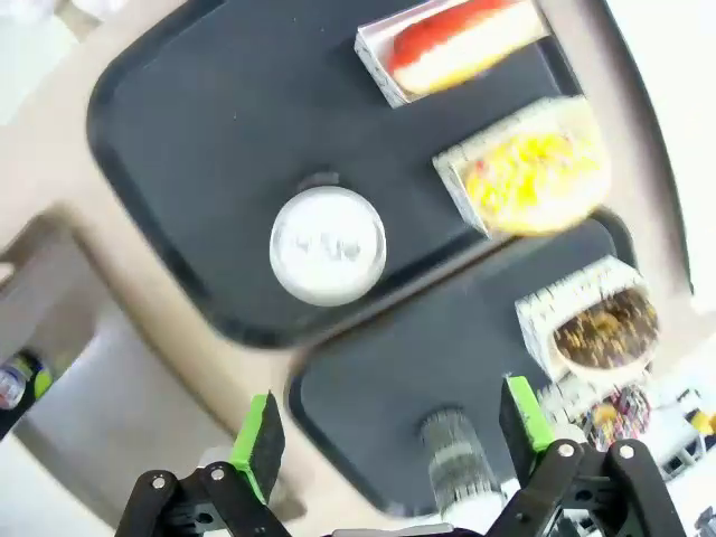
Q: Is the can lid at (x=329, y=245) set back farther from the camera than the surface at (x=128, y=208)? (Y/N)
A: N
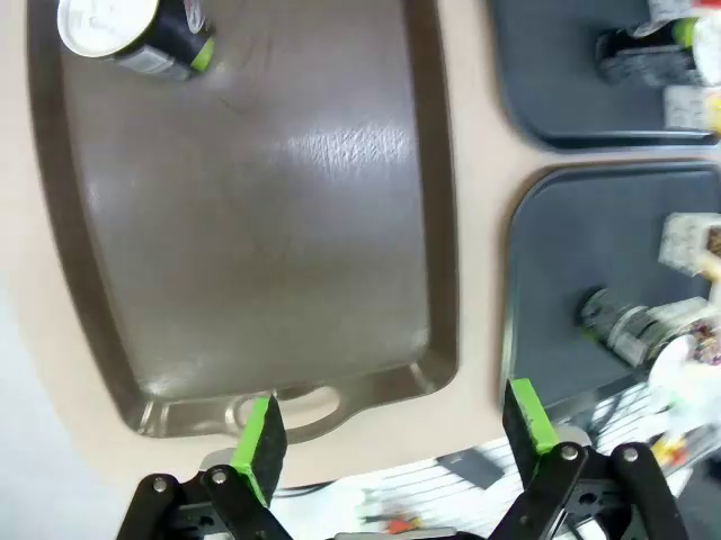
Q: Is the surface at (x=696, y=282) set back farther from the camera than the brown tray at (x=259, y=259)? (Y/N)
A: Y
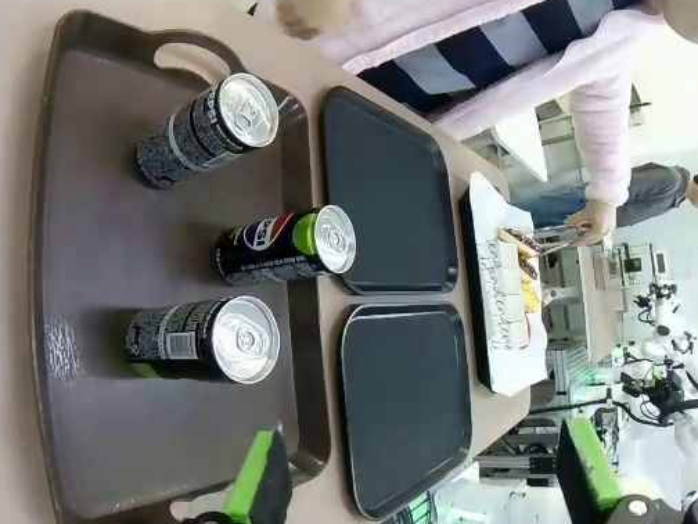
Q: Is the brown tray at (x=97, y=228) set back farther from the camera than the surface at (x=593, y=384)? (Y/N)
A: N
